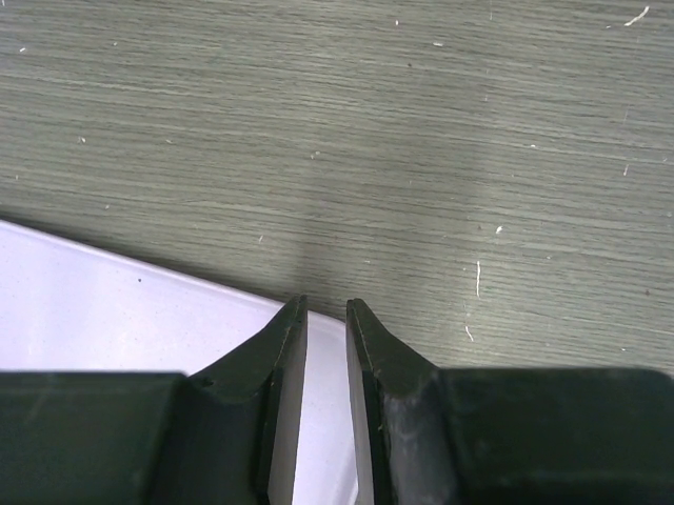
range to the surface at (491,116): 0.190 m.
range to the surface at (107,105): 0.203 m.
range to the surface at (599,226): 0.190 m.
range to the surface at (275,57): 0.196 m.
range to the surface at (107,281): 0.207 m.
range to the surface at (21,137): 0.207 m.
